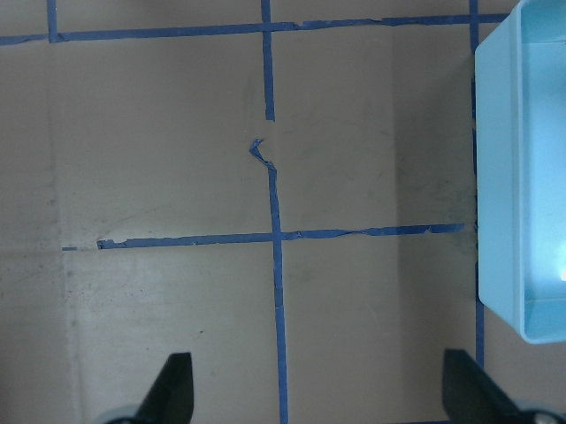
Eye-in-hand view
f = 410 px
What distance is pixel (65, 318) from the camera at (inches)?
19.1in
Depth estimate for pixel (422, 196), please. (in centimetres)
47.9cm
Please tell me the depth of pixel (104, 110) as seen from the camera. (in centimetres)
47.0cm
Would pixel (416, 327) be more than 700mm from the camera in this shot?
no
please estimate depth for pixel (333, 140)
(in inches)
18.7in
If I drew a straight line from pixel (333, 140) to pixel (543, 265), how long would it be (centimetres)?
29.0cm
